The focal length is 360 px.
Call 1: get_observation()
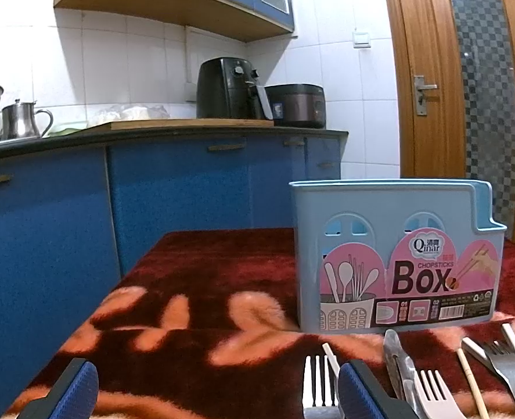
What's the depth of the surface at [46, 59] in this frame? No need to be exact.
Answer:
966 mm.
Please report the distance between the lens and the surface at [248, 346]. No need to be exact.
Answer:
245 mm.
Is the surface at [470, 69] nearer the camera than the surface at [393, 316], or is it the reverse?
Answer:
The surface at [393, 316].
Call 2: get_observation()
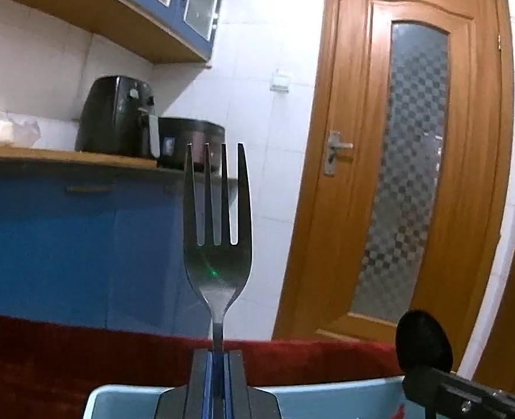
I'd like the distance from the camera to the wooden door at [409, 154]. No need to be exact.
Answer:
1360 mm.
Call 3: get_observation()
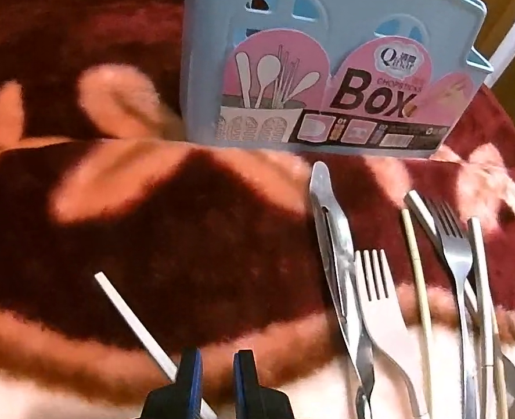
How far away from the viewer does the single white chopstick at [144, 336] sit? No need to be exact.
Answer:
124 mm.
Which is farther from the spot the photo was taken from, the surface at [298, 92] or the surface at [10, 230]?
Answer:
The surface at [298, 92].
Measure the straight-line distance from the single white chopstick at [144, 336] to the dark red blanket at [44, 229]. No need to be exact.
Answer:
66 mm.
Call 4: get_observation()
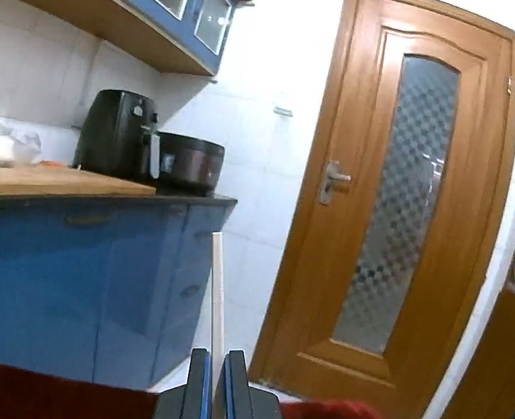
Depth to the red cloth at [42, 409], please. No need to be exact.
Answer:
297 mm.
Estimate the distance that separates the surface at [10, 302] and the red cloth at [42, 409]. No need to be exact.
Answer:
322 mm.
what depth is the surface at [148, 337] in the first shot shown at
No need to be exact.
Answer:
257 mm.
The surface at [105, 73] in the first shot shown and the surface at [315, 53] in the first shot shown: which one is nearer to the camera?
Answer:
The surface at [105, 73] in the first shot shown.
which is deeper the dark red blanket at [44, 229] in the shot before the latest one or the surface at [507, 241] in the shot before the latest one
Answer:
The surface at [507, 241] in the shot before the latest one.
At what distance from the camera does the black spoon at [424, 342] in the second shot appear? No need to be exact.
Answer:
148 mm.
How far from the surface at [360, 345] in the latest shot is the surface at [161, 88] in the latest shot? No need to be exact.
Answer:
1492 mm.
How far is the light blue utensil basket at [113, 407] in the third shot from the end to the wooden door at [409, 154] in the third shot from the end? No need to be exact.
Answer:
1449 mm.
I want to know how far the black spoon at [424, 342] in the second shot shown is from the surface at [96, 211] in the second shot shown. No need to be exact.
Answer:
746 mm.
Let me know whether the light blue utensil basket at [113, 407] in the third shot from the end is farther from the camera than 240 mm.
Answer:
No.
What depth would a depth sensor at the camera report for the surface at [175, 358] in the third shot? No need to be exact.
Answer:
123 mm.
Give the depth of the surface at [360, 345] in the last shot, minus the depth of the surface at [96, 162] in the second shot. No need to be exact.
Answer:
747 mm.
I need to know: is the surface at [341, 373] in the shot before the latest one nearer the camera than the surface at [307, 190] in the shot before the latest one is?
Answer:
Yes.
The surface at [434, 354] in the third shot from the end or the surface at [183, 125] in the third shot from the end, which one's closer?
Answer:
The surface at [434, 354] in the third shot from the end.
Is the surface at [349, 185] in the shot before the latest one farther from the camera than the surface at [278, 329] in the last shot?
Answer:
No.
